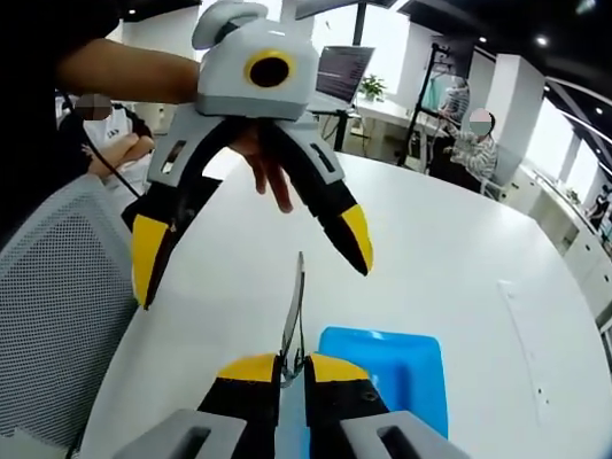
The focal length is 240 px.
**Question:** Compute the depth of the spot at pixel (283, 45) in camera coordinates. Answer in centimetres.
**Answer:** Roughly 11.1 cm from the viewpoint.

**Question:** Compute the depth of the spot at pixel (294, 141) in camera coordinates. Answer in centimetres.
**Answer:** Roughly 16.8 cm from the viewpoint.

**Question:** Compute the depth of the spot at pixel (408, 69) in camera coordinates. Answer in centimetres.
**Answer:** Roughly 310.3 cm from the viewpoint.

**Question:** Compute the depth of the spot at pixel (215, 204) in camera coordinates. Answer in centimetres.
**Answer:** Roughly 40.7 cm from the viewpoint.

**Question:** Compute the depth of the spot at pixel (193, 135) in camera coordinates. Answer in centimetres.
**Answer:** Roughly 13.3 cm from the viewpoint.

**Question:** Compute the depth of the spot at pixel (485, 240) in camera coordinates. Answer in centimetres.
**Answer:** Roughly 47.1 cm from the viewpoint.

